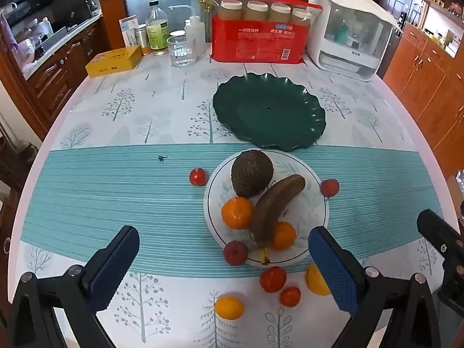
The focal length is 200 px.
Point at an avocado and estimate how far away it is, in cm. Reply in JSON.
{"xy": [252, 168], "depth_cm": 27.8}
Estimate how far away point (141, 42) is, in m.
0.554
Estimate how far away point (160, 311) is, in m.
0.215
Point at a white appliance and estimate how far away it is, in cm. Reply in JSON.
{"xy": [349, 36], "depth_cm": 42.6}
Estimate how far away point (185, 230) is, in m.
0.280
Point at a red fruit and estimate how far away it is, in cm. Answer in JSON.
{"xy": [236, 251], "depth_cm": 23.9}
